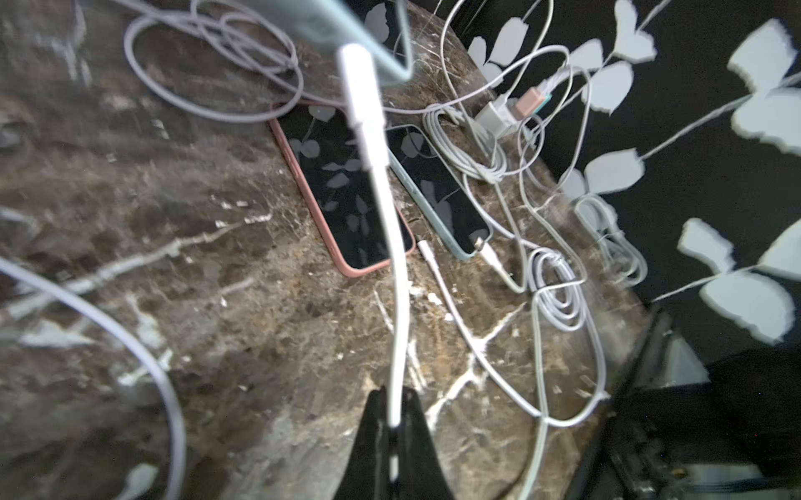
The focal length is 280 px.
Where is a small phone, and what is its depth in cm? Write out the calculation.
Pixel: (424, 174)
Edges: (390, 127), (475, 244)
Size in the image = sqrt((475 - 390)**2 + (244 - 127)**2) = 145 px
Actual size ~ 14.6 cm
Distance = focal length * actual size / size in the image = 280 * 14.6 / 145 = 28.2 cm
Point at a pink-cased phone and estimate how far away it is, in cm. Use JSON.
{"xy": [346, 269], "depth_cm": 19.3}
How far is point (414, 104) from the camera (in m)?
0.38
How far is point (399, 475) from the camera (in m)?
0.06
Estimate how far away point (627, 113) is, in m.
0.50
